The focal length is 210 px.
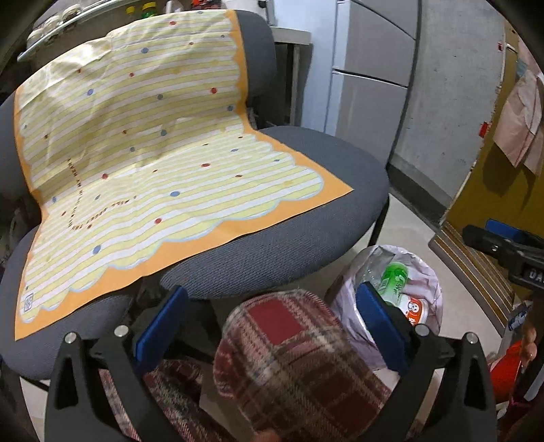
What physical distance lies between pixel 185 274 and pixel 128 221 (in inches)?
5.08

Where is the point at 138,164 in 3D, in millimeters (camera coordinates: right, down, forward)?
(-293, -142, 377)

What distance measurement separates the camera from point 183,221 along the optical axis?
233mm

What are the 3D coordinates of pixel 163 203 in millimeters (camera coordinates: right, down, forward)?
(-146, -35, 257)

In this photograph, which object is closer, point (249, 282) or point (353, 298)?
point (249, 282)

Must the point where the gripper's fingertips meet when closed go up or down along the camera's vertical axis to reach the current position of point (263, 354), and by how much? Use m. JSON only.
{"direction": "down", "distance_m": 0.079}

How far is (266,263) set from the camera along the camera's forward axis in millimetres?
210

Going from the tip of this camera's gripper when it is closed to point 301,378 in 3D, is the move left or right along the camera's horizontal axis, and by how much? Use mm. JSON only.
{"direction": "right", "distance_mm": 27}

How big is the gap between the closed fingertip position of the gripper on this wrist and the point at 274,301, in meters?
0.084

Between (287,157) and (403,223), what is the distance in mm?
852

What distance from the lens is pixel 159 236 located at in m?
0.216

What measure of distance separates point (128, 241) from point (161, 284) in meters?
0.074

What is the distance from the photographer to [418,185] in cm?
92.9

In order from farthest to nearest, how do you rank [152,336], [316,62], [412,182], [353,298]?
[412,182], [316,62], [353,298], [152,336]

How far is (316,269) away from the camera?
232mm

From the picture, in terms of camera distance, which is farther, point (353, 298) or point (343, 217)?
point (353, 298)

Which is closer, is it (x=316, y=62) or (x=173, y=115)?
(x=173, y=115)

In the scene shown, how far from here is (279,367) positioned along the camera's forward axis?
0.518 ft

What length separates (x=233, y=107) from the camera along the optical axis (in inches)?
17.52

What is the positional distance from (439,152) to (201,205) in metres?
1.101

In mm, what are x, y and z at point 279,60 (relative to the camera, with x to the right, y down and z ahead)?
(29, -600, 564)

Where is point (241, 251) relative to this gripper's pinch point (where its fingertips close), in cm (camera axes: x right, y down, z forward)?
(-3.0, -1.2, 8.1)

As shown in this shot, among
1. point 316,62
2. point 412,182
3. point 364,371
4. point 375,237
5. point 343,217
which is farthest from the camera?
point 412,182

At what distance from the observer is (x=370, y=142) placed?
2.556 feet

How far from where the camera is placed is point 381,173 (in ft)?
1.084

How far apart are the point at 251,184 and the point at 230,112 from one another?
27.6cm

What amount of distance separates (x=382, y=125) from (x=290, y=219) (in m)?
0.806
